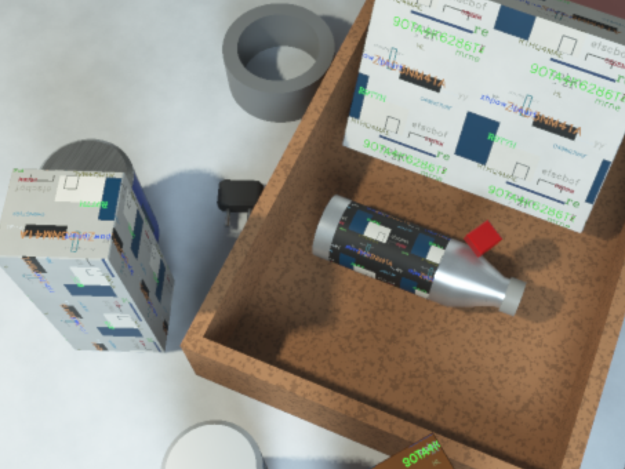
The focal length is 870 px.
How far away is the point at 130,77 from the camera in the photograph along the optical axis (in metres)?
0.852

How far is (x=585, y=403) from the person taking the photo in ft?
2.041

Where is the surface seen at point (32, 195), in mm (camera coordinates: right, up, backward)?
(-181, 26, -583)

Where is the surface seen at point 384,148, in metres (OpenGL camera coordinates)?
(0.063, 0.076, -0.758)

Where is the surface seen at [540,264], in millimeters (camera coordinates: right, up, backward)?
(199, -26, -748)

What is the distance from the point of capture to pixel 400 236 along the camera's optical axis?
27.74 inches

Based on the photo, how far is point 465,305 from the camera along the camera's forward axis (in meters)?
0.708

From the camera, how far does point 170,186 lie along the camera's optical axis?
79.9 cm

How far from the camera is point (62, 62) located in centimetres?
86.3

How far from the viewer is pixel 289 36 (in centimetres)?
84.8

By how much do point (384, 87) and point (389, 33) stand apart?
0.048 m

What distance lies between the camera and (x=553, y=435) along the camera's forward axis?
0.685 metres

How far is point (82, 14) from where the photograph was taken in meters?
0.888
